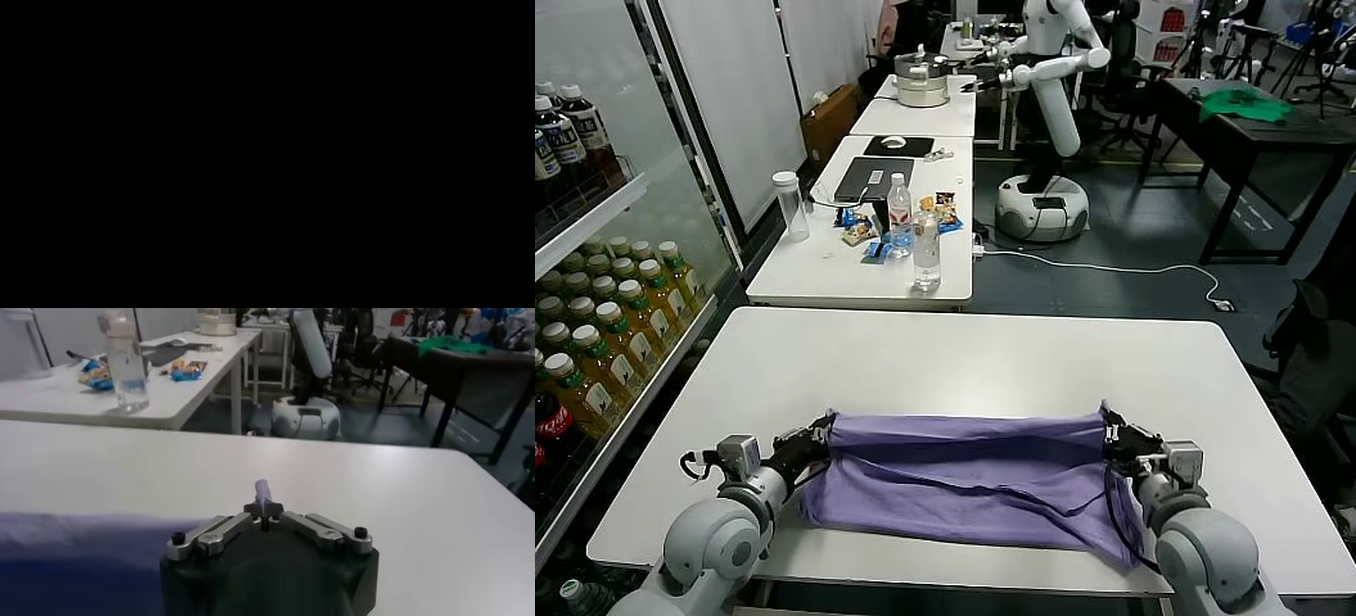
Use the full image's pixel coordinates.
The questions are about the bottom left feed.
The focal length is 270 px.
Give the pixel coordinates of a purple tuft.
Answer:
(264, 489)

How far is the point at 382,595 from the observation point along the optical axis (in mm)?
273

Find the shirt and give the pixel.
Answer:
(85, 538)
